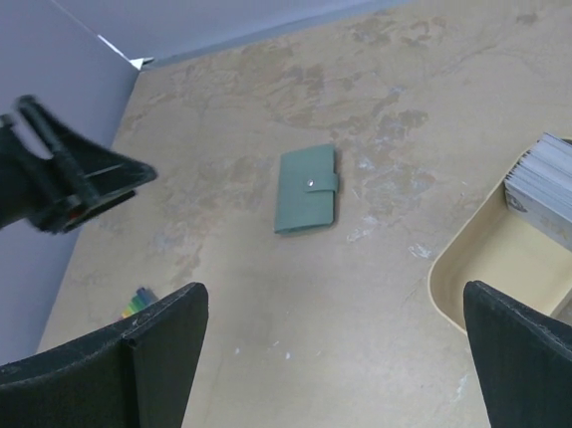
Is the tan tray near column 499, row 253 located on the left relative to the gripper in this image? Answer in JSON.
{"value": false}
